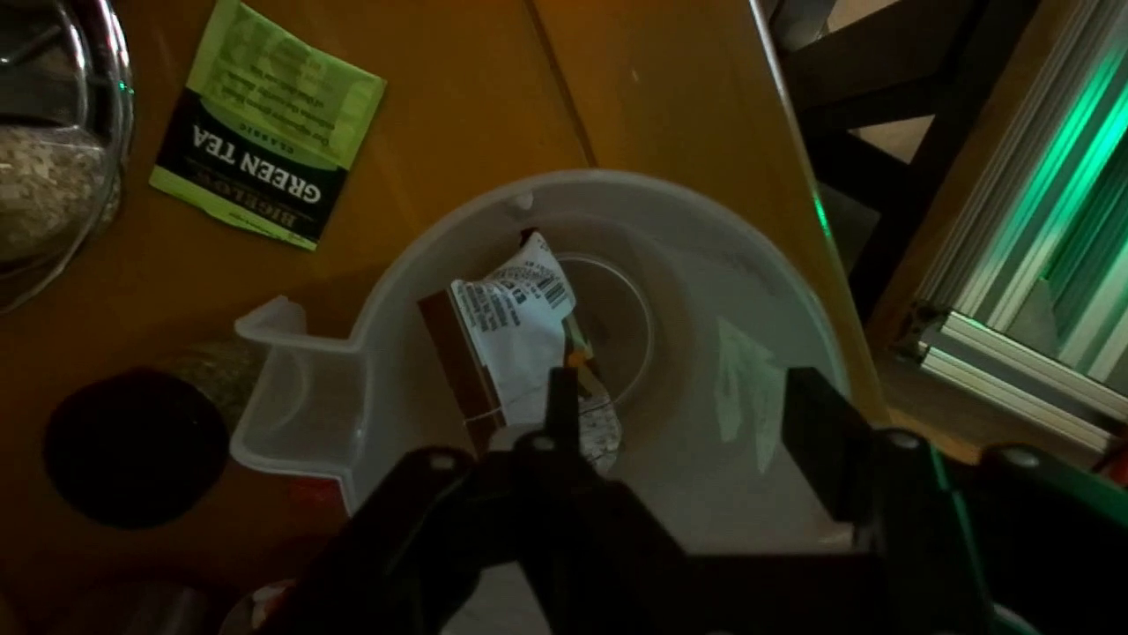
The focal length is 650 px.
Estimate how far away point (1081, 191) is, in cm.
34.6
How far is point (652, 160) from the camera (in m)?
0.27
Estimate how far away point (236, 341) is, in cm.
24.0
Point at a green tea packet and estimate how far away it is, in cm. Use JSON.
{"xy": [276, 107], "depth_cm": 24.9}
